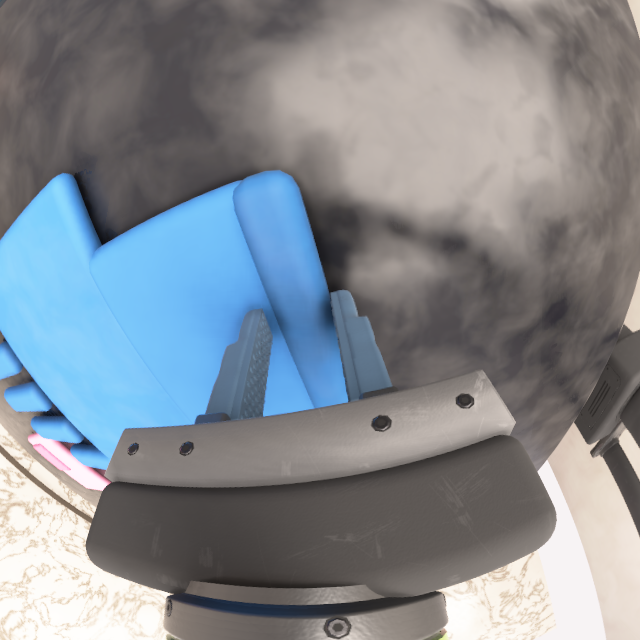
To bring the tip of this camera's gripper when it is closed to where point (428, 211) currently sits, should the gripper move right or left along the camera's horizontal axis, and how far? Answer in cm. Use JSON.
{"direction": "right", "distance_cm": 7.1}

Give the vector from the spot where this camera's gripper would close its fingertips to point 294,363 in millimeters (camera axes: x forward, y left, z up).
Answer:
(17, 5, -29)

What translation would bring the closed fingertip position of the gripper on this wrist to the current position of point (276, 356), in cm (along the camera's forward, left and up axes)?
(1.4, 1.5, -2.5)

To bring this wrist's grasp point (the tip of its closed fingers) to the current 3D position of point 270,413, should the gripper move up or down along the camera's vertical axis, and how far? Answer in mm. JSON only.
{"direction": "down", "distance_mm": 72}

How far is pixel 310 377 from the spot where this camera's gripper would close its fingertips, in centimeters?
4.3

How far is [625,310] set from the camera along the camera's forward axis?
173mm

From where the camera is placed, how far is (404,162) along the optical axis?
0.417 ft

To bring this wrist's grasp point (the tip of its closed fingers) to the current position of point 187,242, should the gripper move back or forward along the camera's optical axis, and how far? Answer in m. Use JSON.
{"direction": "back", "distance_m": 0.025}

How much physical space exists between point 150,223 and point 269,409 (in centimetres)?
14.6

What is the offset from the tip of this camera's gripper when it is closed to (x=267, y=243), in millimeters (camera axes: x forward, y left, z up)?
(-28, 14, 33)

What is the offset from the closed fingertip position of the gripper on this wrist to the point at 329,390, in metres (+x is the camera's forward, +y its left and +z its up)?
(0.025, -0.017, -0.048)

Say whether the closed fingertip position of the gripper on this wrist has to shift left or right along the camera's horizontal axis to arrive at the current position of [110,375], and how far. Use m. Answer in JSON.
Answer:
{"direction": "left", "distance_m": 0.160}

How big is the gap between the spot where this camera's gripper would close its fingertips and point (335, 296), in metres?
0.024

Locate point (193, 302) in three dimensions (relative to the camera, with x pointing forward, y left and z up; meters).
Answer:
(0.148, 0.071, 0.010)

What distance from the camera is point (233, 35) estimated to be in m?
0.087

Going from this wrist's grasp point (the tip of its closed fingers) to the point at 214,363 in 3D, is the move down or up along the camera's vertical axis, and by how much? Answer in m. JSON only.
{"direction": "down", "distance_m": 0.031}

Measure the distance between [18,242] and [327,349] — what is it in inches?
9.59

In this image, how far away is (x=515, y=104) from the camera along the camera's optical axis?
0.100 meters

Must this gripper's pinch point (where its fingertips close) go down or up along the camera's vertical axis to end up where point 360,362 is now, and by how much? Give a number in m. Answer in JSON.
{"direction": "down", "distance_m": 0.017}

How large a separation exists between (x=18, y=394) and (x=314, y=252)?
1.451 feet
